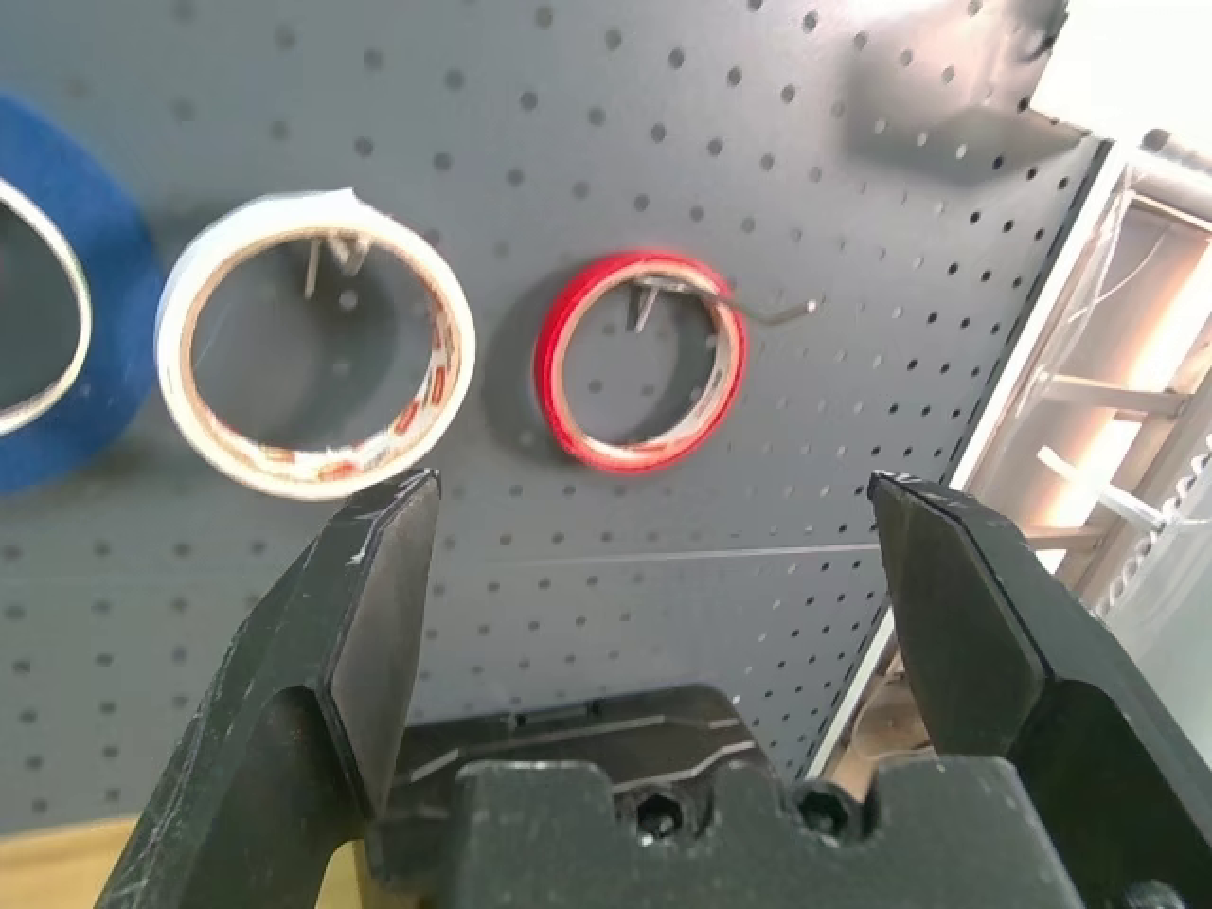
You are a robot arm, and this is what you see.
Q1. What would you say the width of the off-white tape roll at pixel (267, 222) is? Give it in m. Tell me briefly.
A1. The off-white tape roll at pixel (267, 222) measures 0.093 m across.

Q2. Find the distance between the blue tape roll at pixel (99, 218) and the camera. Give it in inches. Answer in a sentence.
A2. The blue tape roll at pixel (99, 218) has a depth from the camera of 8.2 in.

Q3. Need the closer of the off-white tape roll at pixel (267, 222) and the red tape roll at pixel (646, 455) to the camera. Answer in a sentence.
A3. The nearer to the camera, of the off-white tape roll at pixel (267, 222) and the red tape roll at pixel (646, 455), is the off-white tape roll.

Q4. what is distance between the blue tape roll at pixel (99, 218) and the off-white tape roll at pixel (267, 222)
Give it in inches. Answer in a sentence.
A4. Going straight from the blue tape roll at pixel (99, 218) to the off-white tape roll at pixel (267, 222) covers 2.0 in.

